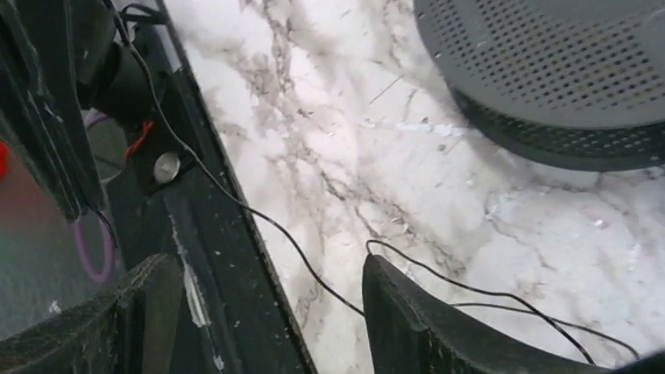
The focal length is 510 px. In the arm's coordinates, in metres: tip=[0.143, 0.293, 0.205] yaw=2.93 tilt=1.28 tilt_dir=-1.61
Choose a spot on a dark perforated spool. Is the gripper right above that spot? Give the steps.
Dark perforated spool: at (612, 80)
Where the gripper would land: (437, 328)
Gap right in the picture ~ 0.111 m
Gap up in the picture ~ 0.098 m
Picture right, in the arm's axes = (cos(yaw), sin(yaw)) = (cos(2.93), sin(2.93)) = (-0.978, 0.210)
Picture up, in the arm's axes = (-sin(yaw), cos(yaw)) = (-0.210, -0.978)
Move = gap right * picture right + gap up * picture up = 0.111 * (-0.978, 0.210) + 0.098 * (-0.210, -0.978) = (-0.129, -0.073) m
Target = tip + move = (0.143, 0.293) + (-0.129, -0.073) = (0.014, 0.220) m
Length of the move = sqrt((-0.129)**2 + (-0.073)**2) = 0.148 m
Lined up (within 0.02 m)? 0.148 >= 0.02, so no
